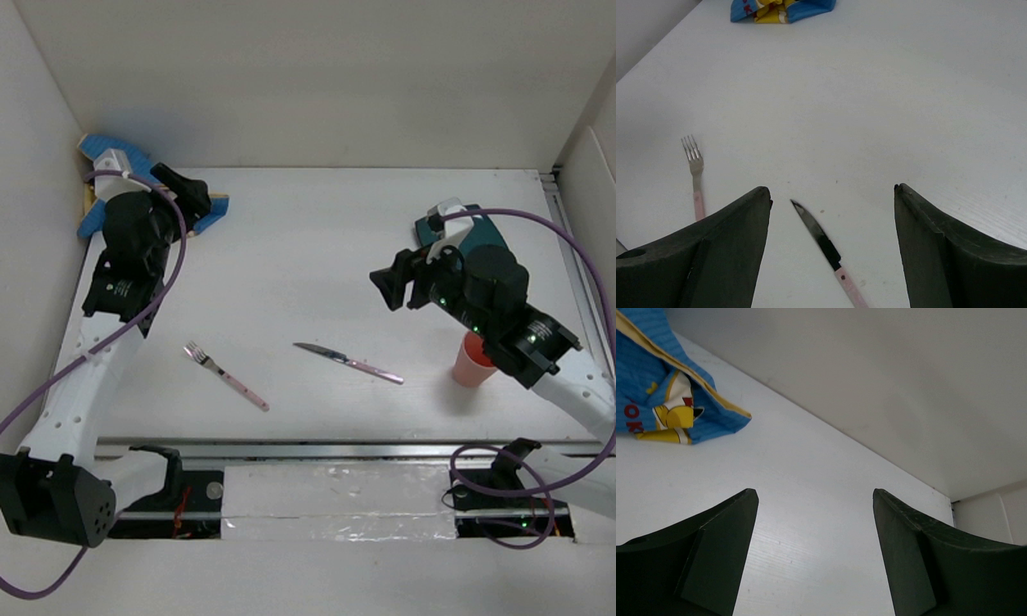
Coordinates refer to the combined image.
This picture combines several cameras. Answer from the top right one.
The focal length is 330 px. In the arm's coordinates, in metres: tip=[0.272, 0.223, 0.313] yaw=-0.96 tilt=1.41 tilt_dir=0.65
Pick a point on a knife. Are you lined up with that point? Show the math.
Knife: at (837, 266)
Spot straight below the gripper: (885, 283)
Error right in the picture ≈ -0.059 m
Error up in the picture ≈ 0.023 m
Picture right, in the arm's axes = (cos(yaw), sin(yaw)) = (cos(-0.96), sin(-0.96)) = (0.574, -0.819)
Picture up, in the arm's axes = (-sin(yaw), cos(yaw)) = (0.819, 0.574)
Move = error right × picture right + error up × picture up = -0.059 × (0.574, -0.819) + 0.023 × (0.819, 0.574) = (-0.015, 0.062) m
Goal = tip + move = (0.272, 0.223) + (-0.015, 0.062) = (0.257, 0.285) m
Distance to move = √((-0.015)² + 0.062²) = 0.064 m
Lined up (within 0.02 m)? 0.064 ≥ 0.02, so no
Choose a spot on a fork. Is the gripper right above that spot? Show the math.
Fork: at (696, 171)
Spot straight below the gripper: (885, 283)
Error right in the picture ≈ -0.288 m
Error up in the picture ≈ 0.174 m
Picture right, in the arm's axes = (cos(yaw), sin(yaw)) = (cos(-0.96), sin(-0.96)) = (0.574, -0.819)
Picture up, in the arm's axes = (-sin(yaw), cos(yaw)) = (0.819, 0.574)
Move = error right × picture right + error up × picture up = -0.288 × (0.574, -0.819) + 0.174 × (0.819, 0.574) = (-0.023, 0.336) m
Goal = tip + move = (0.272, 0.223) + (-0.023, 0.336) = (0.249, 0.559) m
Distance to move = √((-0.023)² + 0.336²) = 0.337 m
Lined up (within 0.02 m)? 0.337 ≥ 0.02, so no
